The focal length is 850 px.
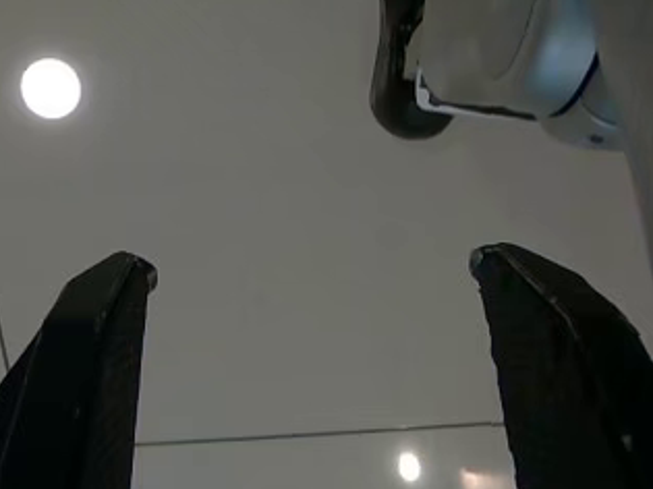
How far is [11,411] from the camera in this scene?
0.252 ft

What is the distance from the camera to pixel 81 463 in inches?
2.94

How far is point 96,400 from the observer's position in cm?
8.0

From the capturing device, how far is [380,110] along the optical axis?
62.2 cm

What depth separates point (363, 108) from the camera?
2.068ft

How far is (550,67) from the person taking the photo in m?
0.23

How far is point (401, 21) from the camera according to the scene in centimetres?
57.9

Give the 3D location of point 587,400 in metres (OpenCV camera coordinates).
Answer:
(0.024, 0.014, 0.083)

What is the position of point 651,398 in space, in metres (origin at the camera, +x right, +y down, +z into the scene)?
(0.029, 0.014, 0.082)

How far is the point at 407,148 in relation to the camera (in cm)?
64.6

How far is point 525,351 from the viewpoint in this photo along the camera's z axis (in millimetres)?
100

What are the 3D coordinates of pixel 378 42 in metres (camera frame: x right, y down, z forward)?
(0.037, -0.145, 0.607)
